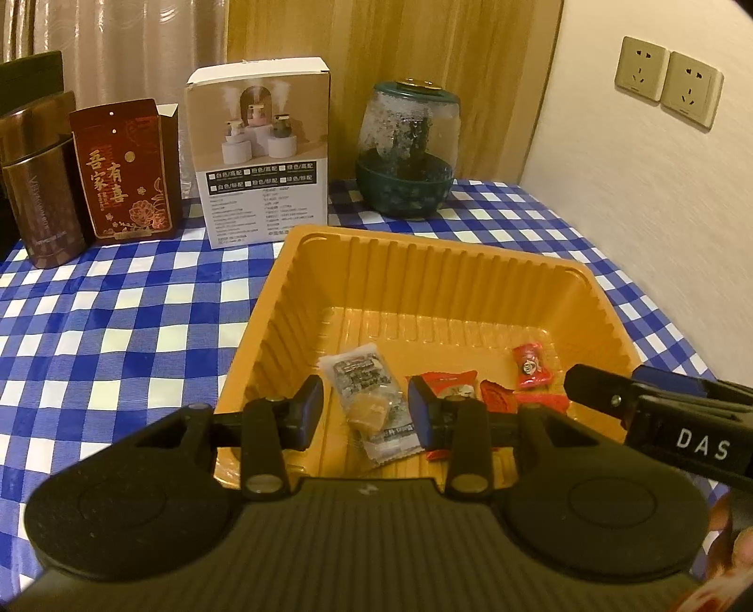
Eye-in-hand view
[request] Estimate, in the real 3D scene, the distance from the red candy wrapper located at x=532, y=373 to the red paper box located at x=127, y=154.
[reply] Around 17.3 in, point to point.
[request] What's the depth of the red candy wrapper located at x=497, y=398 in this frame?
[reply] The camera is 8.9 in from the red candy wrapper located at x=497, y=398.
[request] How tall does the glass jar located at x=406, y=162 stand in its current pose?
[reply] It's 6.3 in tall.
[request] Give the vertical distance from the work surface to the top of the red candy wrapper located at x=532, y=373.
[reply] Its top is 0.7 in up.
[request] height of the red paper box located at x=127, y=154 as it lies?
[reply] Its top is 6.4 in up.
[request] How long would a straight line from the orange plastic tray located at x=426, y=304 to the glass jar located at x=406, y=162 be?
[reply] It's about 6.9 in.
